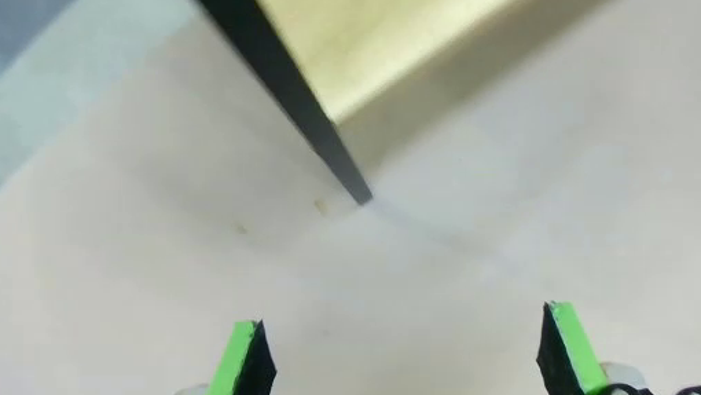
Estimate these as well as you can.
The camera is thirty-three centimetres above the work surface.
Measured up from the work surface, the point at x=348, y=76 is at sixteen centimetres.
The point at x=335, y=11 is sixteen centimetres above the work surface.
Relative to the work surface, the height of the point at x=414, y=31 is sixteen centimetres.
